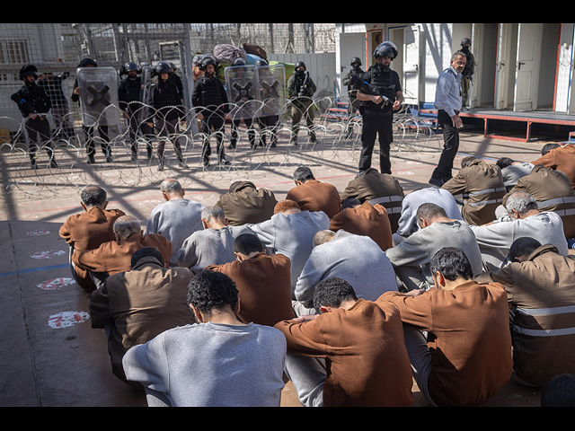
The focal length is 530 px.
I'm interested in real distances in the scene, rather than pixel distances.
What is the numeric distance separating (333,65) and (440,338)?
56.2 ft

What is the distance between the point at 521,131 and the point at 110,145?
959cm

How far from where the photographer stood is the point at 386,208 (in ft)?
17.1

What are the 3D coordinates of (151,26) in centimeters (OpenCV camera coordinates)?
(-336, -467, 1319)

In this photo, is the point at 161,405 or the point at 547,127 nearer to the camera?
the point at 161,405

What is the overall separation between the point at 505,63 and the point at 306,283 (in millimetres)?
11396

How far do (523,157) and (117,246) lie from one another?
8160mm

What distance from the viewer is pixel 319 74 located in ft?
61.2

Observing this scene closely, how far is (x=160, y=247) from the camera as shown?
4004 mm

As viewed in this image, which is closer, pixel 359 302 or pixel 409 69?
pixel 359 302

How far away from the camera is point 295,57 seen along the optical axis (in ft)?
60.5

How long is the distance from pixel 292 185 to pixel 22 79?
17.8 feet

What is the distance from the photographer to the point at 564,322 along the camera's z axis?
291 cm

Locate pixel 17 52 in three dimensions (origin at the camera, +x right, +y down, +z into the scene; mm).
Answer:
(-6941, -4192, 13719)

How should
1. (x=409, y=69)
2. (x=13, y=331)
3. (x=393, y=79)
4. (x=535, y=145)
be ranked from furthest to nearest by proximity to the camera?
(x=409, y=69), (x=535, y=145), (x=393, y=79), (x=13, y=331)

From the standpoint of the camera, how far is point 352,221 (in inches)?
170

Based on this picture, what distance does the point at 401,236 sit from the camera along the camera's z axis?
16.0ft

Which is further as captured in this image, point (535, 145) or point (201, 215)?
point (535, 145)

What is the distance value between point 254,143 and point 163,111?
5.98ft

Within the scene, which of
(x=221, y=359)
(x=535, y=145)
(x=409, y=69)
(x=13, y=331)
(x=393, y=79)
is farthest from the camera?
(x=409, y=69)

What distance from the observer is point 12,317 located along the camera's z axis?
4.19 m

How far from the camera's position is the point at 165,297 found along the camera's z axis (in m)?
3.08

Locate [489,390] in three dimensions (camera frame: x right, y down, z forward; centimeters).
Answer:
(107, 92, 282)
